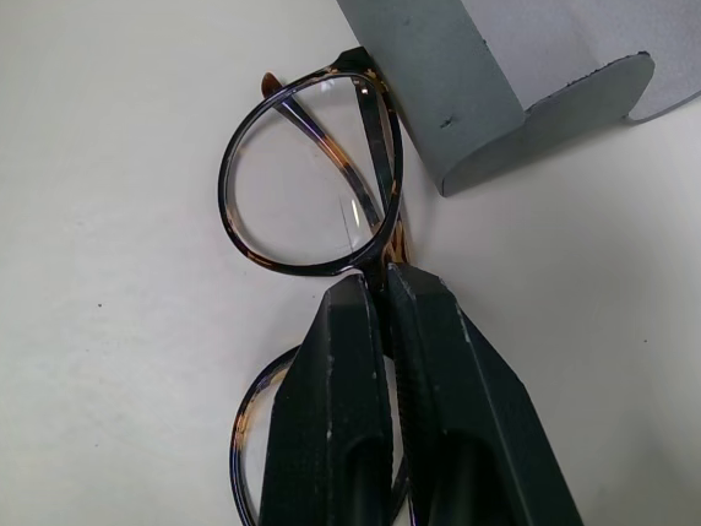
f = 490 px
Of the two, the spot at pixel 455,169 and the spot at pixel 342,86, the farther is the spot at pixel 342,86.
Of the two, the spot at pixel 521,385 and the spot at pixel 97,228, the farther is the spot at pixel 97,228.
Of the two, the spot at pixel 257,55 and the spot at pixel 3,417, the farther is the spot at pixel 257,55.
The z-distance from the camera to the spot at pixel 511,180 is 0.115 metres.
